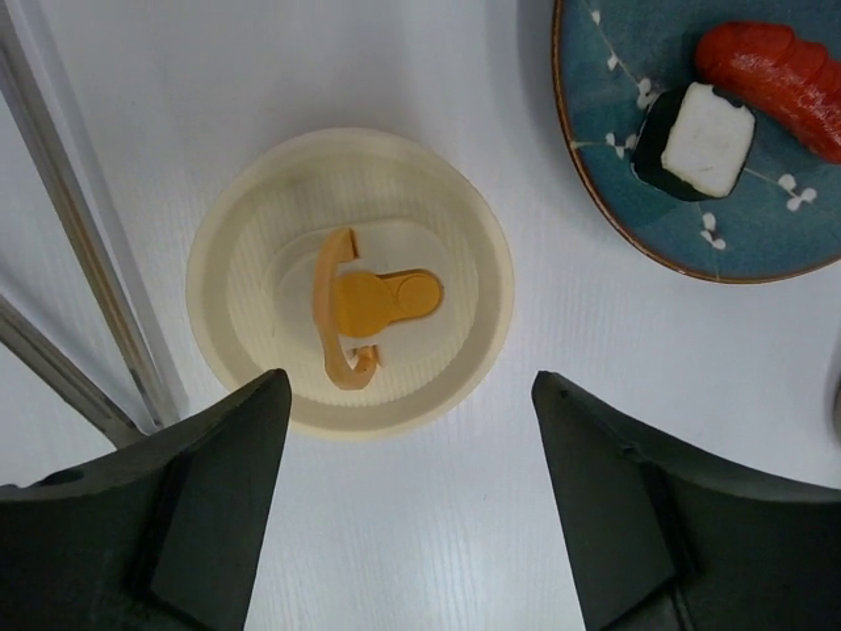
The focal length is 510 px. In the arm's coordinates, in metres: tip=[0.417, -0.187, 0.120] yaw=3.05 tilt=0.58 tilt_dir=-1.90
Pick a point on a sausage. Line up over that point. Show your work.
Sausage: pixel (783, 75)
Going straight down, the gripper lands at: (398, 336)
Error right in the image: about 0.161 m
Error up in the image: about 0.098 m
Image right, in the arm's axes = (cos(yaw), sin(yaw)) = (cos(3.05), sin(3.05)) = (-0.996, 0.091)
Image up, in the arm's axes = (-sin(yaw), cos(yaw)) = (-0.091, -0.996)
Move = error right * image right + error up * image up = 0.161 * (-0.996, 0.091) + 0.098 * (-0.091, -0.996) = (-0.169, -0.083) m
Target = tip + move = (0.417, -0.187) + (-0.169, -0.083) = (0.248, -0.270) m
Distance to move = sqrt((-0.169)^2 + (-0.083)^2) = 0.188 m
Lined up already (within 0.02 m)? 0.188 >= 0.02, so no
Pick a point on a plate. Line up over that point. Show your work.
Plate: pixel (620, 51)
Going straight down, the gripper lands at: (398, 336)
Error right in the image: about 0.099 m
Error up in the image: about 0.109 m
Image right, in the arm's axes = (cos(yaw), sin(yaw)) = (cos(3.05), sin(3.05)) = (-0.996, 0.091)
Image up, in the arm's axes = (-sin(yaw), cos(yaw)) = (-0.091, -0.996)
Move = error right * image right + error up * image up = 0.099 * (-0.996, 0.091) + 0.109 * (-0.091, -0.996) = (-0.109, -0.100) m
Target = tip + move = (0.417, -0.187) + (-0.109, -0.100) = (0.308, -0.287) m
Distance to move = sqrt((-0.109)^2 + (-0.100)^2) = 0.148 m
Lined up already (within 0.02 m)? 0.148 >= 0.02, so no
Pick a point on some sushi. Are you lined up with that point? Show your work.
Sushi: pixel (697, 134)
Going straight down, the gripper lands at: (398, 336)
Error right in the image: about 0.127 m
Error up in the image: about 0.075 m
Image right, in the arm's axes = (cos(yaw), sin(yaw)) = (cos(3.05), sin(3.05)) = (-0.996, 0.091)
Image up, in the arm's axes = (-sin(yaw), cos(yaw)) = (-0.091, -0.996)
Move = error right * image right + error up * image up = 0.127 * (-0.996, 0.091) + 0.075 * (-0.091, -0.996) = (-0.133, -0.063) m
Target = tip + move = (0.417, -0.187) + (-0.133, -0.063) = (0.284, -0.250) m
Distance to move = sqrt((-0.133)^2 + (-0.063)^2) = 0.147 m
Lined up (within 0.02 m)? 0.147 >= 0.02, so no
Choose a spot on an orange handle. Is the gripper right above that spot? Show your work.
Orange handle: pixel (337, 250)
Going straight down, the gripper lands at: (398, 336)
Error right in the image: about -0.021 m
Error up in the image: about 0.032 m
Image right, in the arm's axes = (cos(yaw), sin(yaw)) = (cos(3.05), sin(3.05)) = (-0.996, 0.091)
Image up, in the arm's axes = (-sin(yaw), cos(yaw)) = (-0.091, -0.996)
Move = error right * image right + error up * image up = -0.021 * (-0.996, 0.091) + 0.032 * (-0.091, -0.996) = (0.018, -0.034) m
Target = tip + move = (0.417, -0.187) + (0.018, -0.034) = (0.435, -0.221) m
Distance to move = sqrt(0.018^2 + (-0.034)^2) = 0.038 m
Lined up (within 0.02 m)? 0.038 >= 0.02, so no
